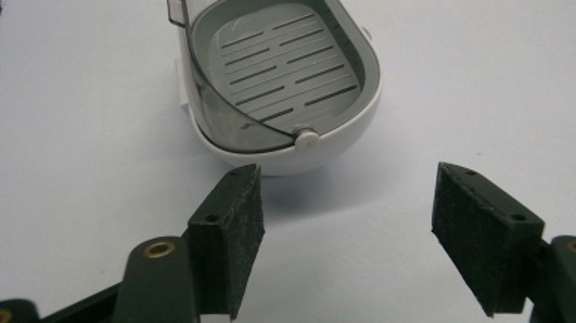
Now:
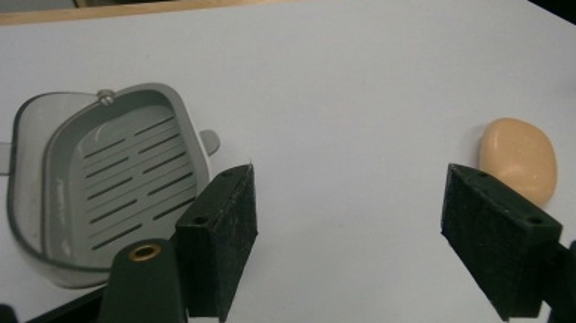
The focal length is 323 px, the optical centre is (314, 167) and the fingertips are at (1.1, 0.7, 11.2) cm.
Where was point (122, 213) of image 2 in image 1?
[270, 97]
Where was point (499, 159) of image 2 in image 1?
out of view
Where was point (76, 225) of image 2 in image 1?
[222, 105]
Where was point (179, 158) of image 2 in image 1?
[326, 51]
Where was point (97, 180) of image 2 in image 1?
[238, 68]
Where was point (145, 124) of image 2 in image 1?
[283, 20]
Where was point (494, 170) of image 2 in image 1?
out of view
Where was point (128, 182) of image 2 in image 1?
[272, 70]
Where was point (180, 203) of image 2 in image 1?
[335, 91]
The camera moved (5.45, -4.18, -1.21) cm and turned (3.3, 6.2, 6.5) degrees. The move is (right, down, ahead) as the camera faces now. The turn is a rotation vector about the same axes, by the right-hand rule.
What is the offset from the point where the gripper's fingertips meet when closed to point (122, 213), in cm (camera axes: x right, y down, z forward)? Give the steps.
In image 1: (270, 97)
Lens distortion: small
Corrected for the turn = (270, 97) rotated by (-3.3, -6.2, -6.5) degrees = (228, 122)
Parallax in x = 228 - 122 = 106 px
Pixels from centre = 228 - 314 = -86 px
Depth = (focal length · move right - pixels from centre · move ahead) / parallax = (323 · 5.45 - (-86) · (-1.21)) / 106 = (1760.35 - 104.06) / 106 = 1656.29 / 106 = 15.6 cm
Right of the camera = (x - centre x) · depth / focal length = (122 - 314) · 15.6 / 323 = -9.3 cm
Down from the camera = (y - centre y) · depth / focal length = (213 - 167) · 15.6 / 323 = 2.2 cm
From the fingertips = (right, down, depth) - fingertips = (-9.3, 2.2, 15.6) - (1.1, 0.7, 11.2) = (-10.4, 1.5, 4.4) cm
Between the fingers? no
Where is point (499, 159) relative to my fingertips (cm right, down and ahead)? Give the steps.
In image 1: out of view, so can't triangulate
Estimated depth ≈ 24.3 cm
Right of the camera ≈ 14.1 cm
Down from the camera ≈ -0.6 cm
From the fingertips = (right, down, depth) - fingertips = (14.1, -0.6, 24.3) - (1.1, 0.7, 11.2) = (13.0, -1.3, 13.1) cm
Between the fingers? no
